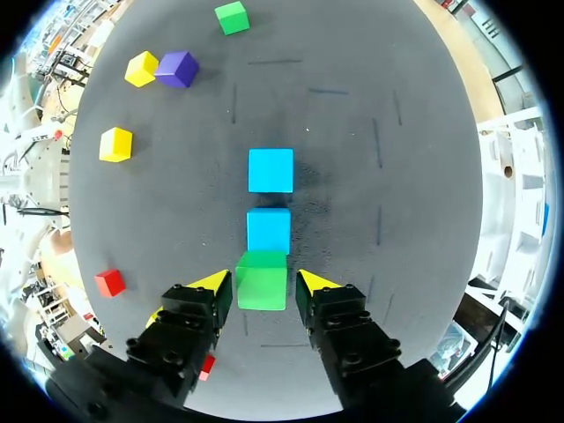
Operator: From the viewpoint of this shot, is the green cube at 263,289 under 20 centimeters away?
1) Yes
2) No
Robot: 1
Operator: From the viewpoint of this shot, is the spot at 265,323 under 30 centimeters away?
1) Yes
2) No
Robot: 1
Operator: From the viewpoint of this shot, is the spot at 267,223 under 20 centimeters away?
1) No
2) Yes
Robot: 2
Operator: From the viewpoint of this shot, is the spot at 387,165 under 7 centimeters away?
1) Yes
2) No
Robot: 2
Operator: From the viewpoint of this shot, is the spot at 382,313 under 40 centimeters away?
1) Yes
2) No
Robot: 1
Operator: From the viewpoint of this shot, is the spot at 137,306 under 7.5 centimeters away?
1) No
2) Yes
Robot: 1
